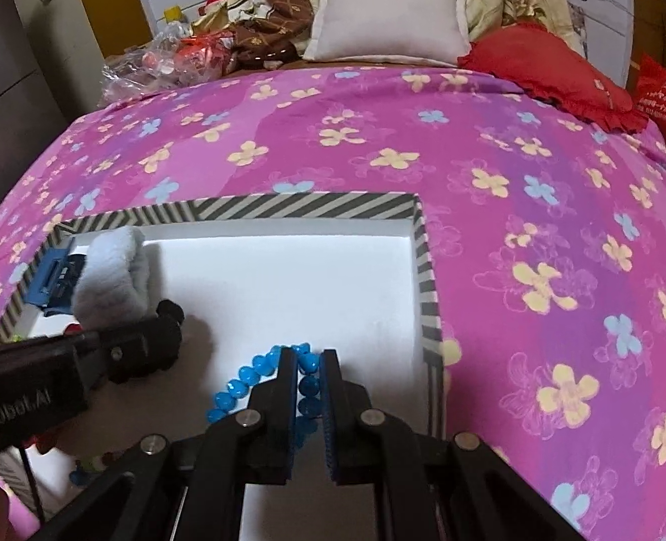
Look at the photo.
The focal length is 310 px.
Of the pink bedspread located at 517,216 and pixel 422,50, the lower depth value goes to the pink bedspread located at 517,216.
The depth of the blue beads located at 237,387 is 5 inches.
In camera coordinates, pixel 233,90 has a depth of 18 inches.
